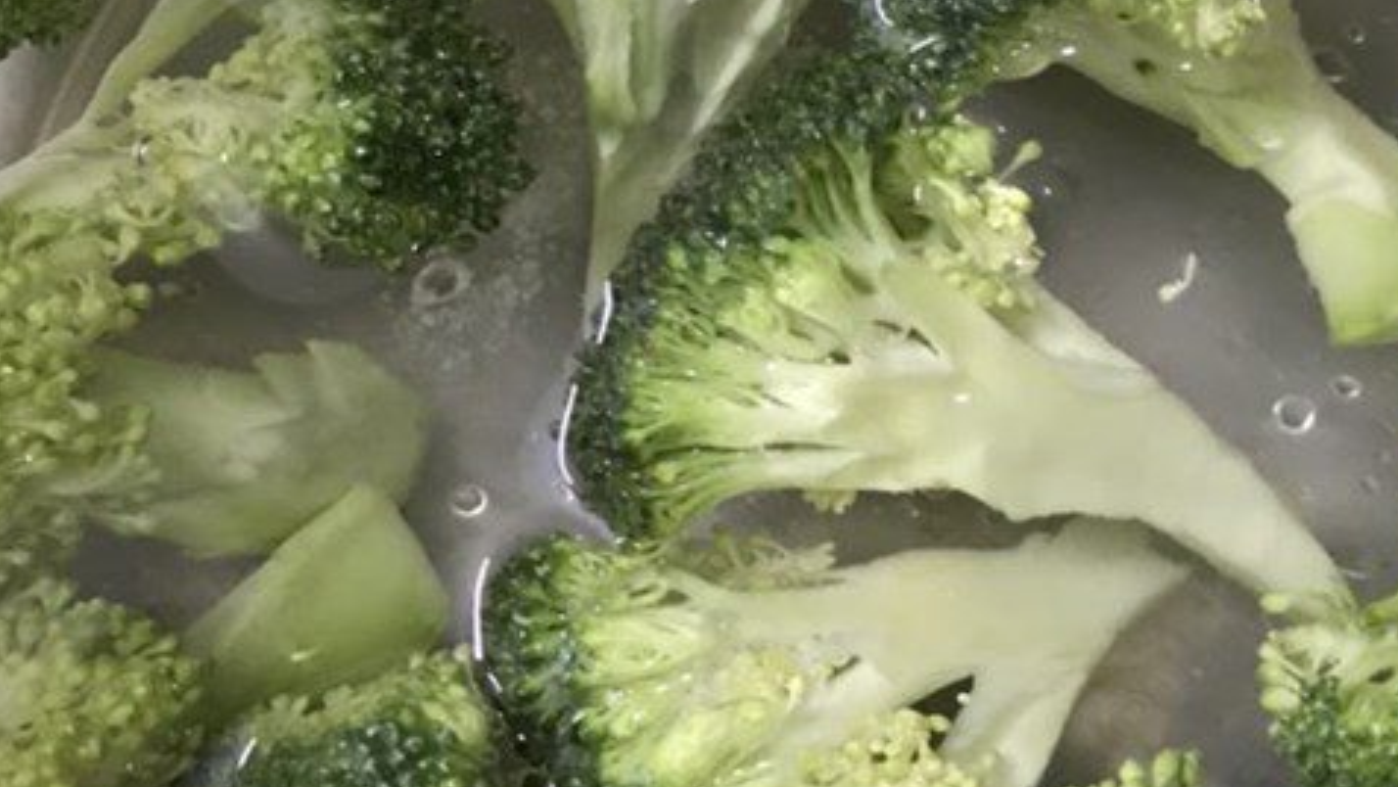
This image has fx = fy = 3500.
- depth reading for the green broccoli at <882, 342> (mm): 334
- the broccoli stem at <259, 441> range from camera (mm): 350
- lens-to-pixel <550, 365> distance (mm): 368
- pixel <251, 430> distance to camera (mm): 349
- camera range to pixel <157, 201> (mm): 344
